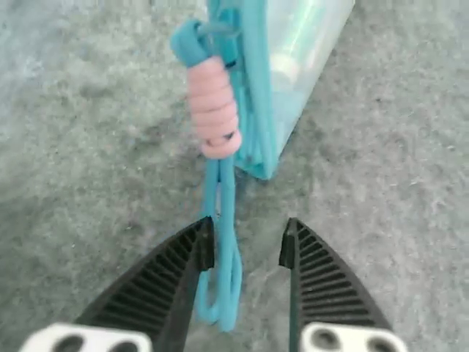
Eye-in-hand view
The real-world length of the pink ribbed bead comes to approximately 3.5 centimeters.
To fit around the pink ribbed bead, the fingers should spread 1.6 centimeters.
